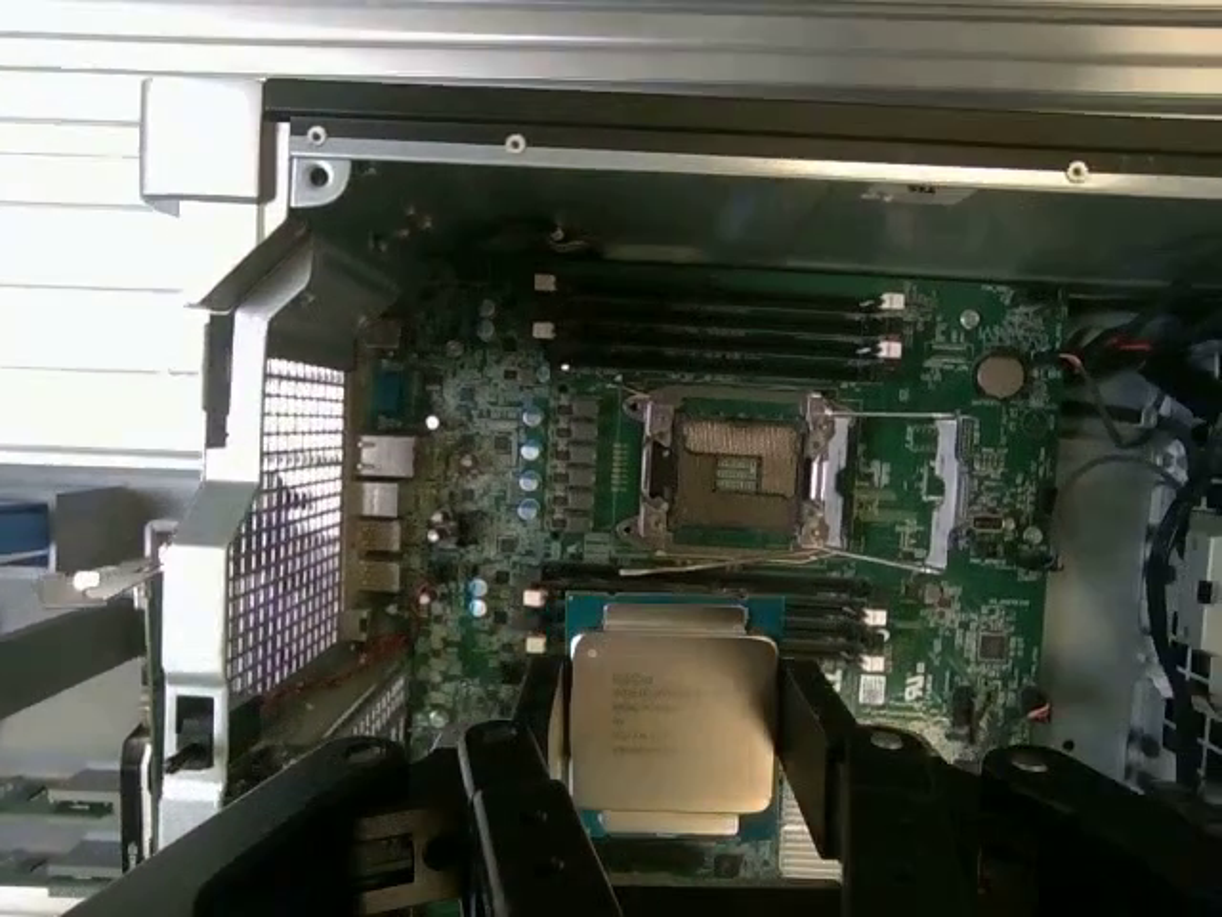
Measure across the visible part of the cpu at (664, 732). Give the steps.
True size ~ 4.4 cm
Endpoints: (664, 597), (664, 833)
Size in pixels = 833 - 597 = 236 px
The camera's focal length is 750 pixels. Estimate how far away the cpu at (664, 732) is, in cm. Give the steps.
Depth = focal length * true size / size in pixels = 750 * 4.4 / 236 = 14.0 cm
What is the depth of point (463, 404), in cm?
34.2
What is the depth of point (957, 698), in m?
0.342
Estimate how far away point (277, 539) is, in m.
0.237
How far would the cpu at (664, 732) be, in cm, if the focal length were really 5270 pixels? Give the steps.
Depth = focal length * true size / size in pixels = 5270 * 4.4 / 236 = 98.3 cm
